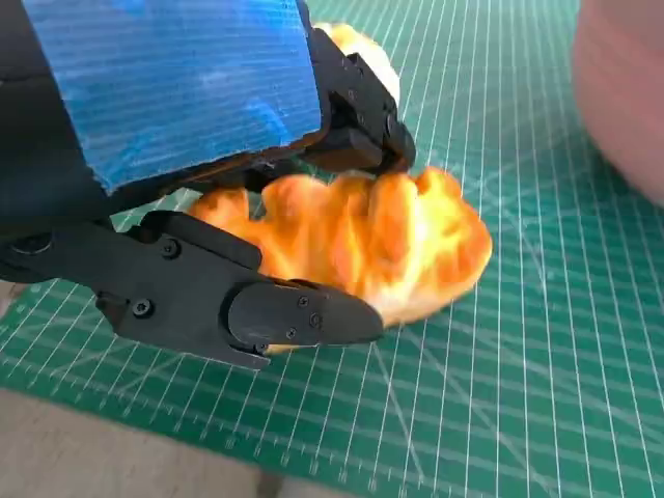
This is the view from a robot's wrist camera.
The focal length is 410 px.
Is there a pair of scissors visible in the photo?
No, there are no scissors in view.
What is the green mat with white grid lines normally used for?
protecting a surface while cutting
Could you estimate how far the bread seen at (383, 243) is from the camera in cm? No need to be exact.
14 cm
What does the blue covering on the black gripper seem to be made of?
adhesive tape
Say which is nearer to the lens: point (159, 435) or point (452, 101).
Point (159, 435)
